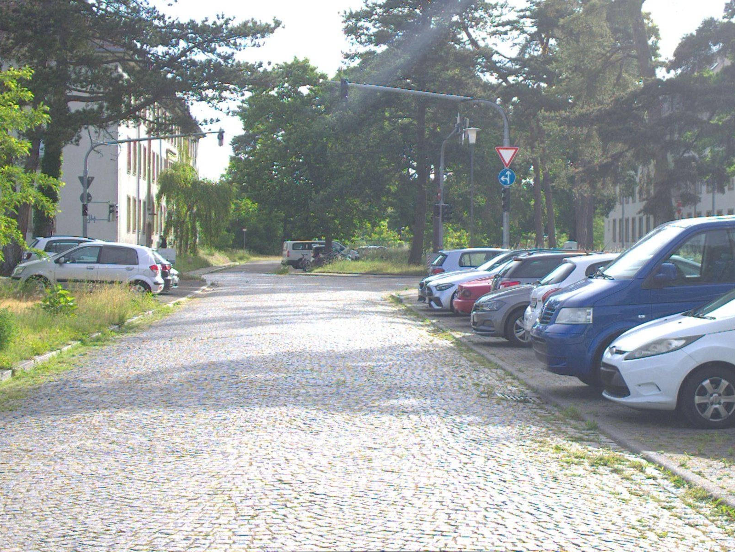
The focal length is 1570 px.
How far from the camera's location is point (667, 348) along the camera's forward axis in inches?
560

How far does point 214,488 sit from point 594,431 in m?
5.28

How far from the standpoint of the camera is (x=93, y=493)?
9532mm

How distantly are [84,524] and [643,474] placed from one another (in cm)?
453

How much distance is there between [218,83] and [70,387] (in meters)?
42.0

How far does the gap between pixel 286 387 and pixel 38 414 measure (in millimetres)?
3263

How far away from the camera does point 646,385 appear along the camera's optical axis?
14195mm

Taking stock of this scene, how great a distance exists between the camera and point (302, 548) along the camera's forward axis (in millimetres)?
7957

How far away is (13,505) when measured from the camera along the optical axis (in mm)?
9193

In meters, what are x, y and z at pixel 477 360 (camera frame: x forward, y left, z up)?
(22.05, -1.54, -1.17)

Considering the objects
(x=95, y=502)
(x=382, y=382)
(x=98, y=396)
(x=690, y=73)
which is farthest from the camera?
(x=690, y=73)

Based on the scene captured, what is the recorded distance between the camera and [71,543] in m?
8.00

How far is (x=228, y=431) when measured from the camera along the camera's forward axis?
42.6 feet

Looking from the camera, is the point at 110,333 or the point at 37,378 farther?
the point at 110,333

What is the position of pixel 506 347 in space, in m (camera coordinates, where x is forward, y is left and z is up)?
(24.66, -2.17, -1.11)

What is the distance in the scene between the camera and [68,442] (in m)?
12.5

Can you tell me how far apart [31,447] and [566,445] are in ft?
14.1

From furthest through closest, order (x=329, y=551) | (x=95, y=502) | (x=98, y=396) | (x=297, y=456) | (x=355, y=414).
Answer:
(x=98, y=396)
(x=355, y=414)
(x=297, y=456)
(x=95, y=502)
(x=329, y=551)

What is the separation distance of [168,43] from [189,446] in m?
46.3

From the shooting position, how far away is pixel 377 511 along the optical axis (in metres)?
9.01

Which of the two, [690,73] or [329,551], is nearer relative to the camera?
[329,551]

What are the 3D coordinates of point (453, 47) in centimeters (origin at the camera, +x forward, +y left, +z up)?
(7935, -434, 1145)

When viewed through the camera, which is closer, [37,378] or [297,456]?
[297,456]
